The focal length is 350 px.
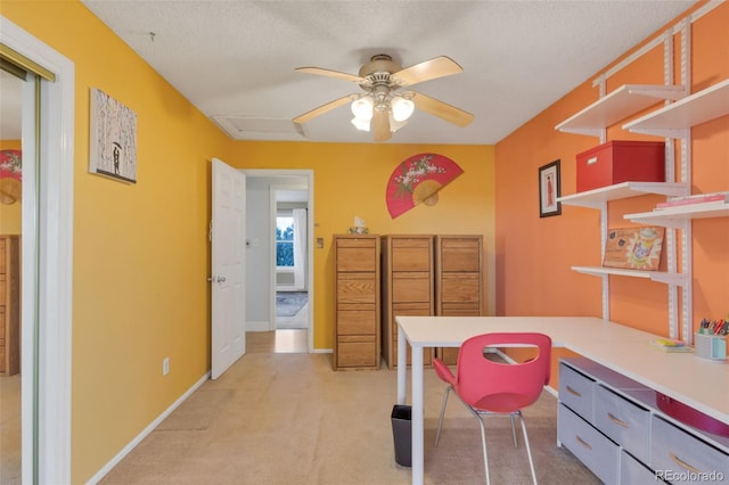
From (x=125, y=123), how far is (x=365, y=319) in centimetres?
248

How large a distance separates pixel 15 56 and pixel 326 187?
2759 mm

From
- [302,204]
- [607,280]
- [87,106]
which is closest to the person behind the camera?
[87,106]

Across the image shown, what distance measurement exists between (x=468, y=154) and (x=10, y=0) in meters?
3.72

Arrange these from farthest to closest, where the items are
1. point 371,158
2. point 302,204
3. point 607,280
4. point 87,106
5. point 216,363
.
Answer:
point 302,204 > point 371,158 > point 216,363 > point 607,280 > point 87,106

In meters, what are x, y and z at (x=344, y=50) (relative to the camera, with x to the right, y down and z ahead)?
(-0.12, -1.12, 2.06)

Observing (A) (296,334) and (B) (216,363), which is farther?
(A) (296,334)

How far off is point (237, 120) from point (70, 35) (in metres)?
1.66

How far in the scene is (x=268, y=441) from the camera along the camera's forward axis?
2195 mm

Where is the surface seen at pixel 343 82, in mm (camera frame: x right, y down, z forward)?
(-148, -1127, 2492)

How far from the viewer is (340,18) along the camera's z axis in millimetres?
1771

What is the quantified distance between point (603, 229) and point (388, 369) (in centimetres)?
221

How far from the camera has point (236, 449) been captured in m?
2.11

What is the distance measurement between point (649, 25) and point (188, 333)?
11.7 feet

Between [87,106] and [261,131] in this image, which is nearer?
[87,106]

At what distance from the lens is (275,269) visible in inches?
196

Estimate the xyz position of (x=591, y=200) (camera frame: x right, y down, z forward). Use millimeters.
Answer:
(1429, -261, 2225)

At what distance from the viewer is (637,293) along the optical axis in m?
2.03

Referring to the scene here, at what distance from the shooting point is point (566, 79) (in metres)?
2.44

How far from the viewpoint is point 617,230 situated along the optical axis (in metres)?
2.16

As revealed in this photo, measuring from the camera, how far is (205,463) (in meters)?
1.97

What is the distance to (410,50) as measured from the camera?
2.06m

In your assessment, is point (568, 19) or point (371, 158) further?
point (371, 158)
